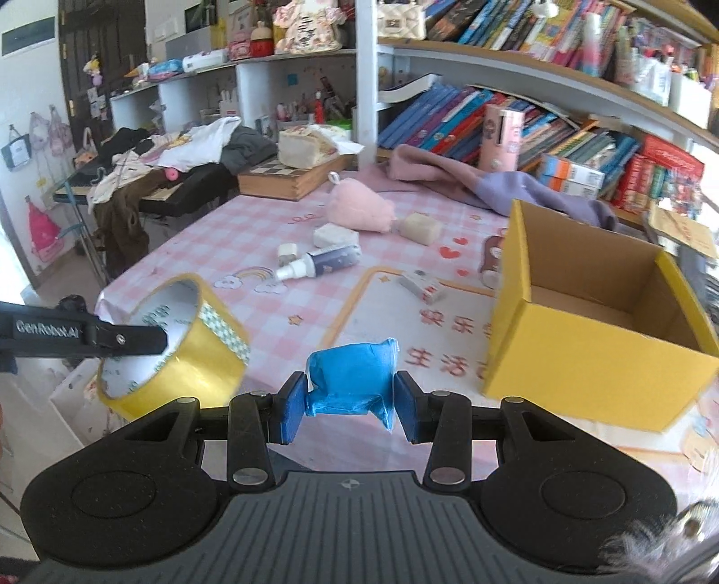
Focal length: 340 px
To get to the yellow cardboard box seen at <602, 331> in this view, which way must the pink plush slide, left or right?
right
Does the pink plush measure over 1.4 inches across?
yes
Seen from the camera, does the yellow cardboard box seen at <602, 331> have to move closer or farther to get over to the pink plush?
farther
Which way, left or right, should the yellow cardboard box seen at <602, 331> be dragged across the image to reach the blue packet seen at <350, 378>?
left
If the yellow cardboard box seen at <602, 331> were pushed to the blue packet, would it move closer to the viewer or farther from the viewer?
closer
